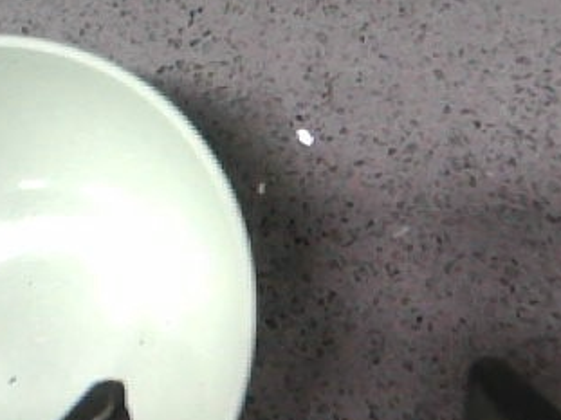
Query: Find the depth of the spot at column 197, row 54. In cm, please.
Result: 27.0 cm
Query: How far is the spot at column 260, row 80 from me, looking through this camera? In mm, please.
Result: 266 mm
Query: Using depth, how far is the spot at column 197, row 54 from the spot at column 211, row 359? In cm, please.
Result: 9.9 cm
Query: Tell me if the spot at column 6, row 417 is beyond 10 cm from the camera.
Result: yes
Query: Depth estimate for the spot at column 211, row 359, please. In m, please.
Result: 0.217 m
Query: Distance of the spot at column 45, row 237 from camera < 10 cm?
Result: no
